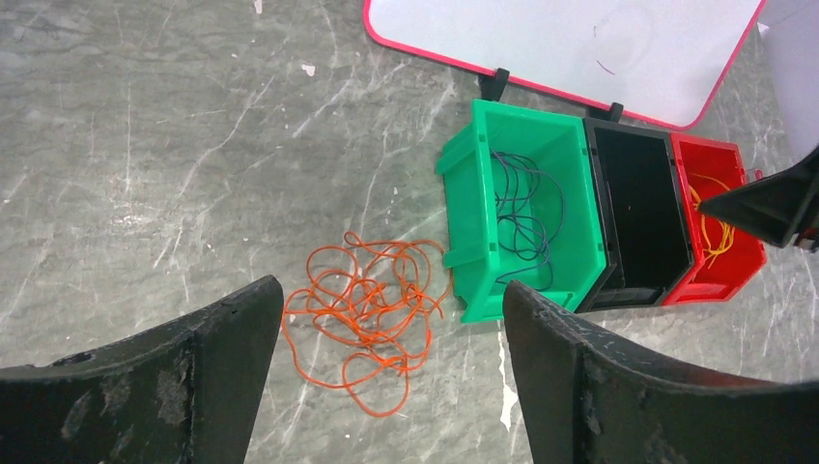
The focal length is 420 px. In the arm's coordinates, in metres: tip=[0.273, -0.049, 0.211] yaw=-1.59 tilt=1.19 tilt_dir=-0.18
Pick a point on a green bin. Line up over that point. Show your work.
Green bin: at (541, 135)
Going straight down, the gripper lands at: (303, 318)
Error right in the image ≈ 0.200 m
Error up in the image ≈ 0.176 m
Image right, in the arm's axes = (cos(yaw), sin(yaw)) = (cos(-1.59), sin(-1.59)) = (-0.019, -1.000)
Image up, in the arm's axes = (-sin(yaw), cos(yaw)) = (1.000, -0.019)
Move = error right × image right + error up × image up = 0.200 × (-0.019, -1.000) + 0.176 × (1.000, -0.019) = (0.172, -0.203) m
New position = tip + move = (0.273, -0.049) + (0.172, -0.203) = (0.445, -0.252) m
Length of the move = √(0.172² + (-0.203)²) = 0.266 m
Already lined up (within 0.02 m)? 0.266 ≥ 0.02, so no
